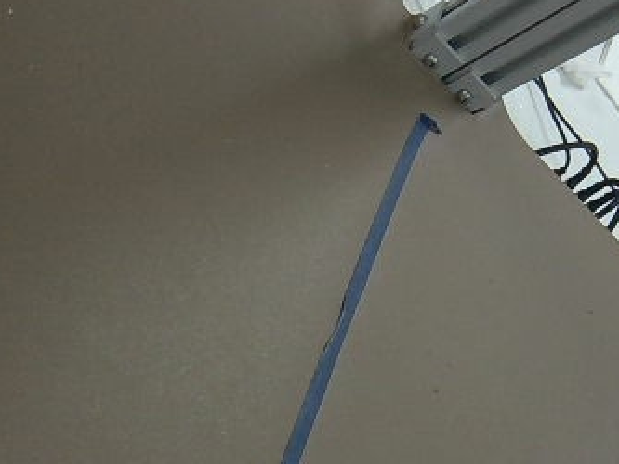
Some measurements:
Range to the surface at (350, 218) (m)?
approx. 0.478 m

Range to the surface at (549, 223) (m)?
approx. 0.600 m

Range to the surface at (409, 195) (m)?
approx. 0.515 m

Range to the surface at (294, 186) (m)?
approx. 0.459 m

